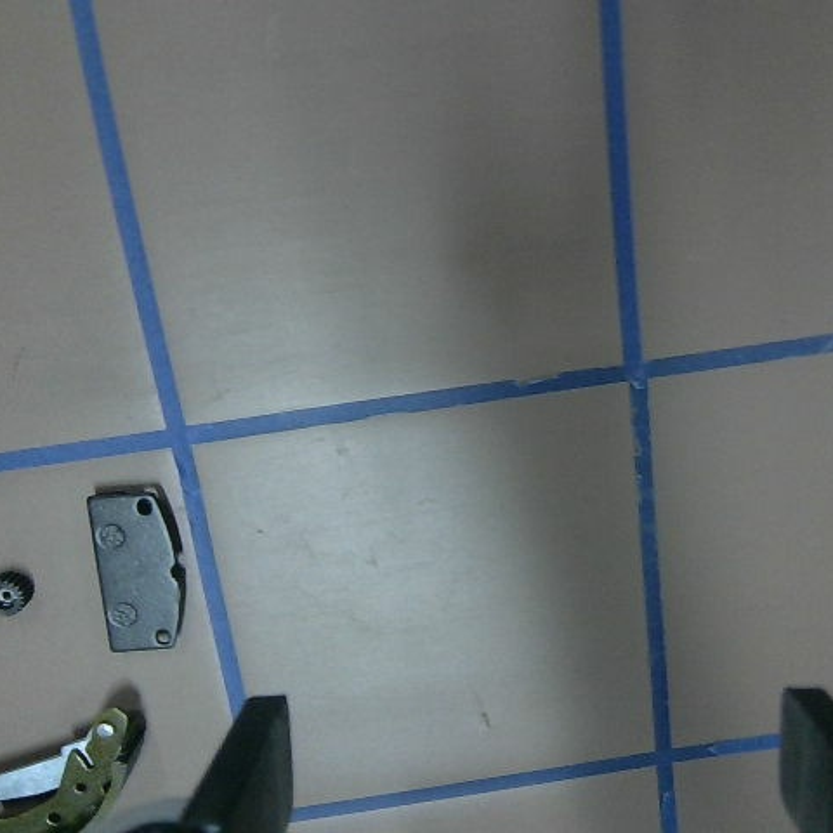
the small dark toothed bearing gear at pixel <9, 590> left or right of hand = left
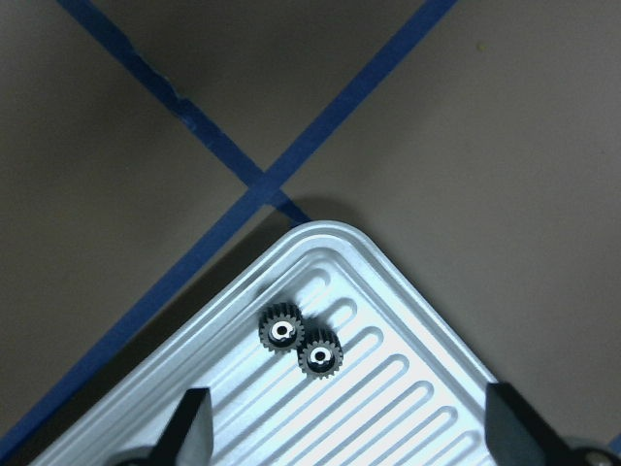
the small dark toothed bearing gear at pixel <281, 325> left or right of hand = left
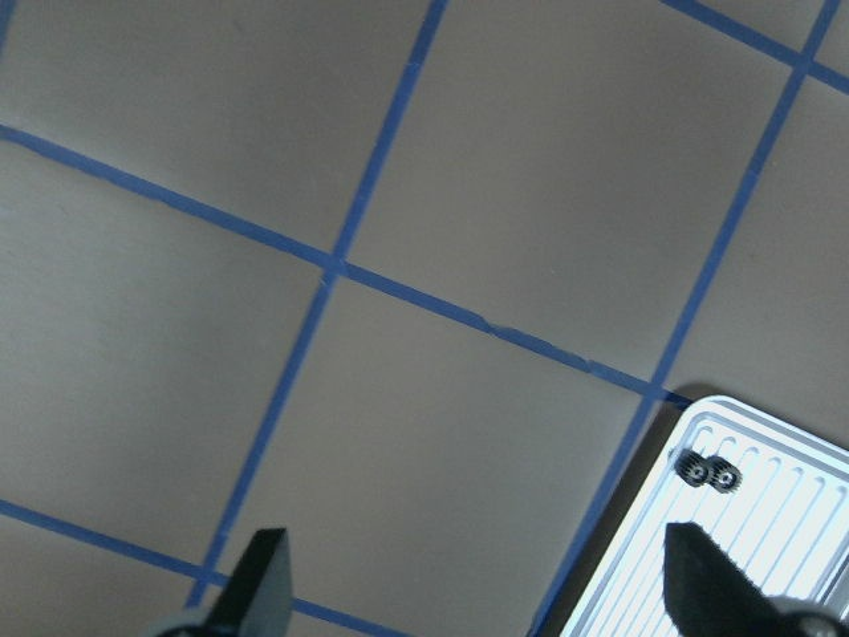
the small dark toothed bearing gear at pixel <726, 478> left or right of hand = right
